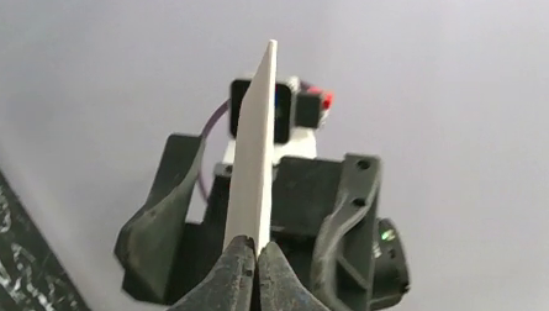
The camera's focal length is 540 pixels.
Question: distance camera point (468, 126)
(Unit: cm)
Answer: ~73.1 cm

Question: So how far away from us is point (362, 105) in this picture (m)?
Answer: ~0.742 m

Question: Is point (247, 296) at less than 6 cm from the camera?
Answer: nope

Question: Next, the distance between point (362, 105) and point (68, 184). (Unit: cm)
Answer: ~46.6 cm

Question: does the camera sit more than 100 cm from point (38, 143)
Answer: nope

